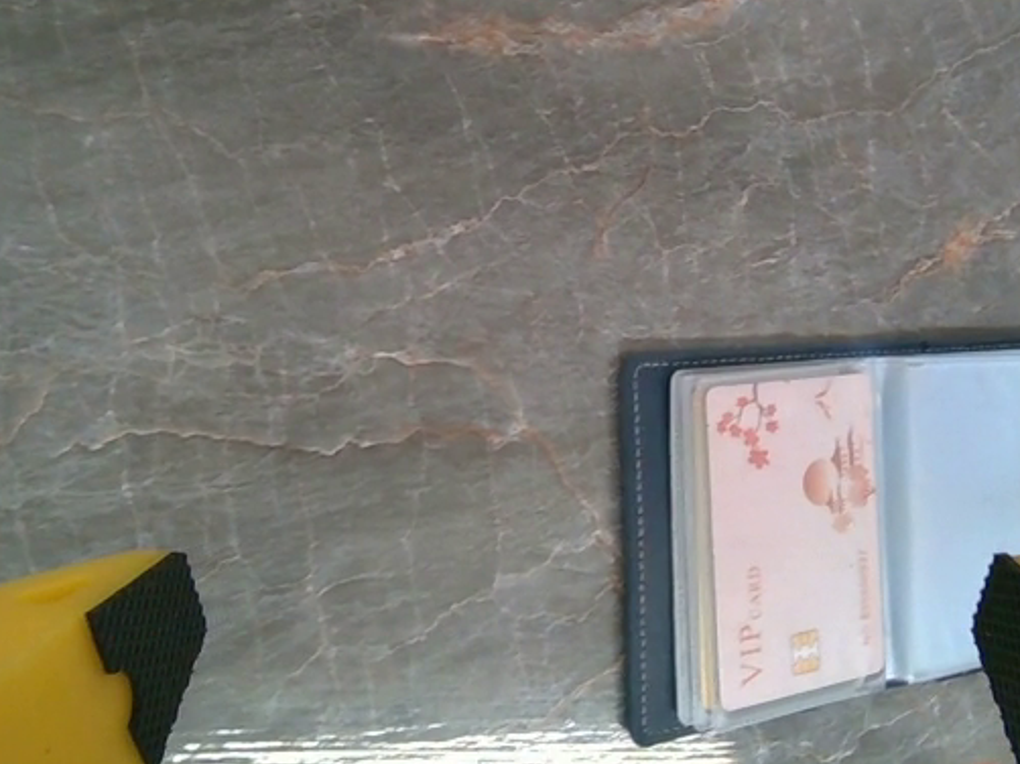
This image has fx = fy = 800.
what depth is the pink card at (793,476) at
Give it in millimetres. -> It's 220 millimetres away.
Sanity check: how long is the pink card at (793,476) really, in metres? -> It's 0.086 metres long.
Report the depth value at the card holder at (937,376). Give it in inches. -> 9.5 inches from the camera.
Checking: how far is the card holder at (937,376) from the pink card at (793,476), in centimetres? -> About 6.0 centimetres apart.
